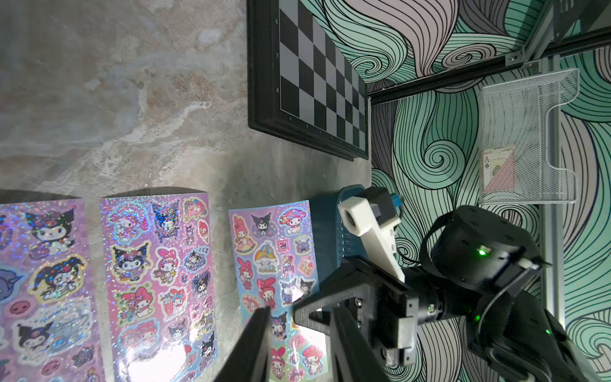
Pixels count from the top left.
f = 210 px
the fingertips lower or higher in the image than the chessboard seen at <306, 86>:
lower
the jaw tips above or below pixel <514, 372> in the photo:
above
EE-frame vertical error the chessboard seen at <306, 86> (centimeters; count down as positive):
-7.8
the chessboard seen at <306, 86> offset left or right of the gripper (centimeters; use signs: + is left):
-0.8
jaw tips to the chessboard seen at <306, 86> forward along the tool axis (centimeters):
29.0
